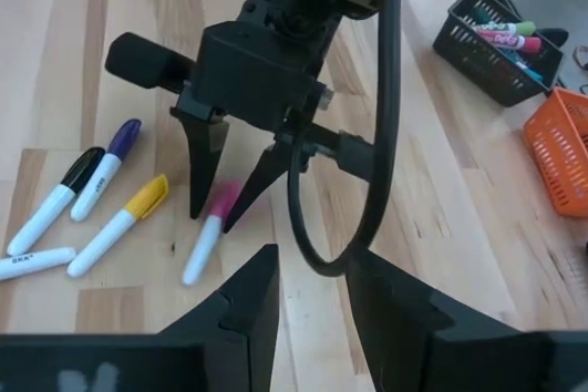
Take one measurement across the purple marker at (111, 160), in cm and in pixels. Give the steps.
True size: about 8.7 cm
Edge pixels: (75, 221), (136, 119)
Size in pixels = sqrt((136 - 75)^2 + (221 - 119)^2) = 119 px
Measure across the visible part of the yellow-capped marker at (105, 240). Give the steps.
True size: about 8.6 cm
Edge pixels: (71, 275), (166, 180)
Size in pixels = sqrt((166 - 71)^2 + (275 - 180)^2) = 134 px
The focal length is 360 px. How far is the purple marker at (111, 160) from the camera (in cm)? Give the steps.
Distance from the camera = focal length * true size / size in pixels = 360 * 8.7 / 119 = 26.3 cm
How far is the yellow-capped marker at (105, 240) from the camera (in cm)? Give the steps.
Distance from the camera = focal length * true size / size in pixels = 360 * 8.6 / 134 = 23.1 cm
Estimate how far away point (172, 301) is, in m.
0.233
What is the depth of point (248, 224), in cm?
27.6
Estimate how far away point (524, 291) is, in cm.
33.5
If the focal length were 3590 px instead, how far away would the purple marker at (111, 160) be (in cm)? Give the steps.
Distance from the camera = focal length * true size / size in pixels = 3590 * 8.7 / 119 = 262.5 cm
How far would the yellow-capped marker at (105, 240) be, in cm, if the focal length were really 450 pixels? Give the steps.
Distance from the camera = focal length * true size / size in pixels = 450 * 8.6 / 134 = 28.9 cm
